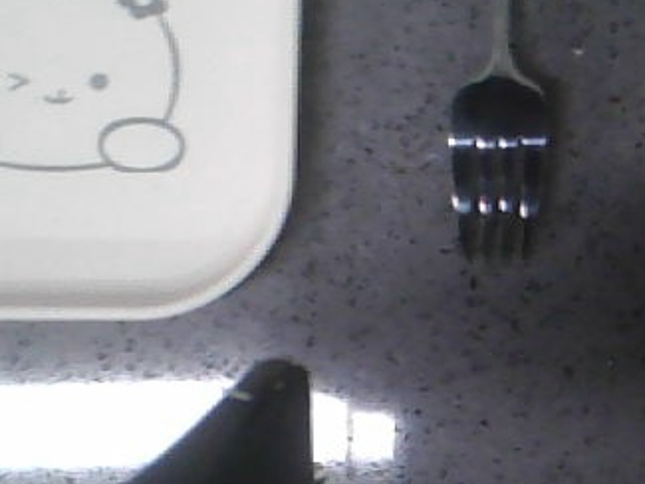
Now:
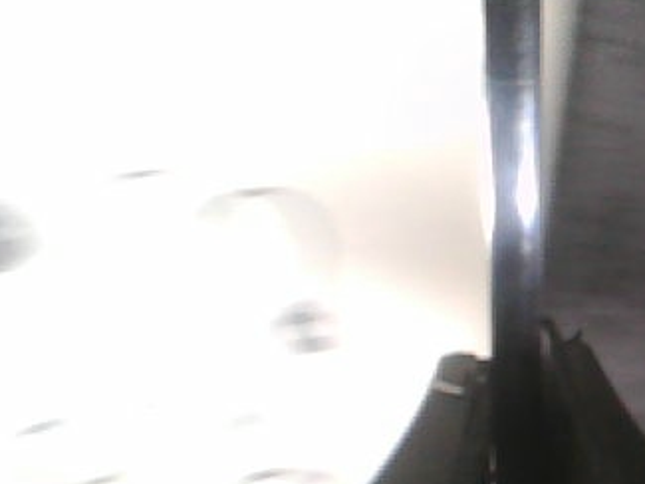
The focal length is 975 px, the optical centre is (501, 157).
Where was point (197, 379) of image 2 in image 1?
[43, 58]
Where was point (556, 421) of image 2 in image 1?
on the gripper
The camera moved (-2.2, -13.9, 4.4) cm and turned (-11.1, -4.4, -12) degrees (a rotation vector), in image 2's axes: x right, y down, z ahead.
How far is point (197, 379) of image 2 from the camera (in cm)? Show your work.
Match in image 1: (43, 58)
Lens distortion: small
Corrected for the turn = (43, 58) rotated by (11.1, 4.4, 12) degrees = (162, -220)
Disparity in y = -220 - 379 = -599 px
Pixels from centre = -220 - 157 = -377 px
Depth = (focal length * move down - pixels from centre * move ahead) / disparity = (975 * (-13.9) - (-377) * 4.4) / (-599) = (-13552.5 - (-1658.8)) / (-599) = -11893.7 / (-599) = 19.9 cm
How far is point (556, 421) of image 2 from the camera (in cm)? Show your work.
Match in image 1: it moves with the camera, so can't triangulate
Depth ~ 9.5 cm
